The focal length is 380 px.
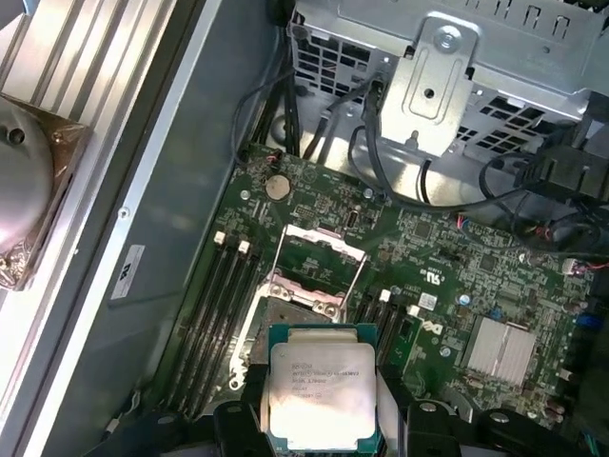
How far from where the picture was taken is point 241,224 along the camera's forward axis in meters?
0.310

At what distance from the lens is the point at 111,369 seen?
0.748 ft

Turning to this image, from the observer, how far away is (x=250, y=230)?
1.015 feet

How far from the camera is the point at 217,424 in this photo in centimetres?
10.1

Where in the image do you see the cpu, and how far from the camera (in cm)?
[322, 385], 15.1 cm

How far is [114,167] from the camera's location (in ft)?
0.531

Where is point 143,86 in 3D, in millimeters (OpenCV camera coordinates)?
(-69, -64, 164)

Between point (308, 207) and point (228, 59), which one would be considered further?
point (308, 207)

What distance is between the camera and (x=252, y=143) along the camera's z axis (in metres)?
0.315

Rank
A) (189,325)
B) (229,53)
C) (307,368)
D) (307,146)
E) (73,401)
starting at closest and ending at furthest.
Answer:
(307,368) < (73,401) < (229,53) < (189,325) < (307,146)

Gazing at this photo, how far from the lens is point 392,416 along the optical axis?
12.2 cm

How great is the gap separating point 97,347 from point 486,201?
0.280 metres

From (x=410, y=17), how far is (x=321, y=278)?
0.633 feet

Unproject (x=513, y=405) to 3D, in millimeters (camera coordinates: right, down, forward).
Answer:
(167, 136, 296)

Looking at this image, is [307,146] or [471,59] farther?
[307,146]

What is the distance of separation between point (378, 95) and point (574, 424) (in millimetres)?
286

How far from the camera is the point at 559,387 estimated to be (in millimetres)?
295

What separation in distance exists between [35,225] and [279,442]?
299 mm
